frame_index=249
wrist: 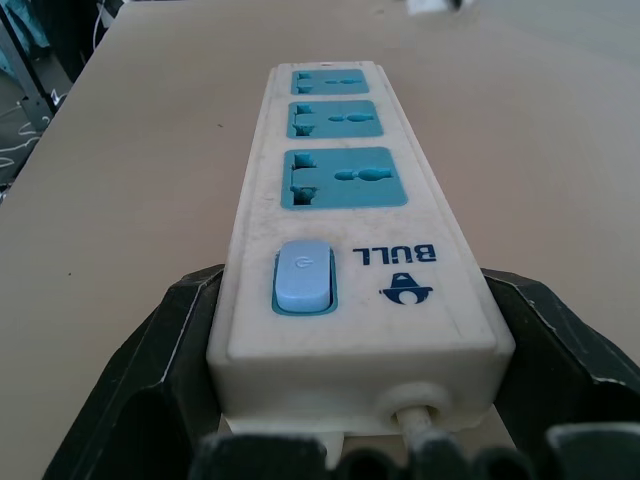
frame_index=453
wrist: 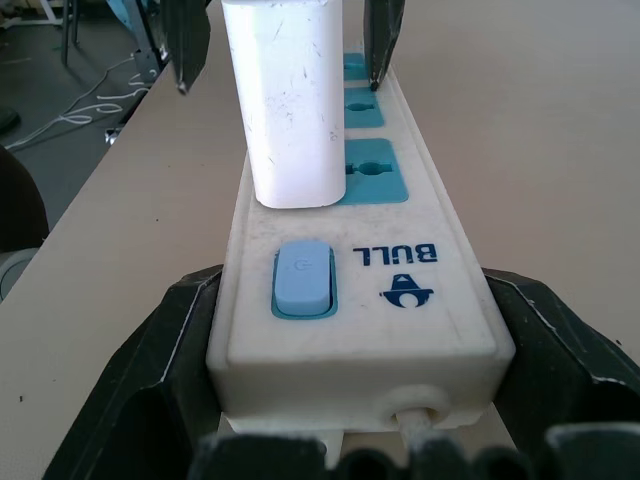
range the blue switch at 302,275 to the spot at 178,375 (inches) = 1.1
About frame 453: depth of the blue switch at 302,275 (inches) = 3.0
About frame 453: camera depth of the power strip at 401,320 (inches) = 2.8
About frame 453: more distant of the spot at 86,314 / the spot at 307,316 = spot at 86,314
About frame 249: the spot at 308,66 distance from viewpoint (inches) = 7.5
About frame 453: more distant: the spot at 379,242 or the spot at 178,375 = spot at 379,242
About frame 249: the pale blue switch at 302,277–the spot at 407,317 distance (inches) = 0.8
